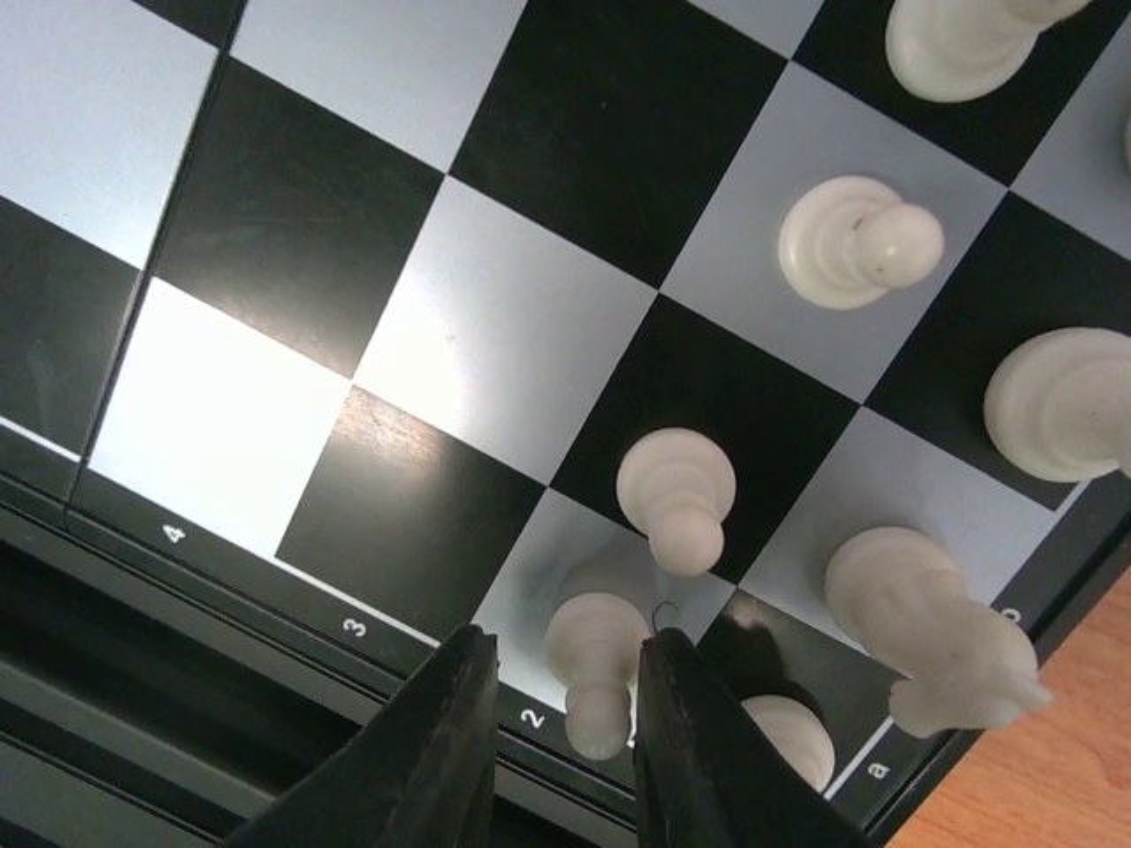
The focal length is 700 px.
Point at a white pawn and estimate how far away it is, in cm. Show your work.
Location: (599, 659)
Edges: (574, 747), (605, 593)
Size in pixels = sqrt((605 - 574)**2 + (747 - 593)**2) = 157 px
Physical size ~ 2.2 cm
Depth = focal length * physical size / size in pixels = 700 * 2.2 / 157 = 9.8 cm
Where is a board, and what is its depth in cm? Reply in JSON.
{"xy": [504, 325], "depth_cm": 9.4}
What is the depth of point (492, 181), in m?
0.090
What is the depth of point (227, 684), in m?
0.146
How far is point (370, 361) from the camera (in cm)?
9.7
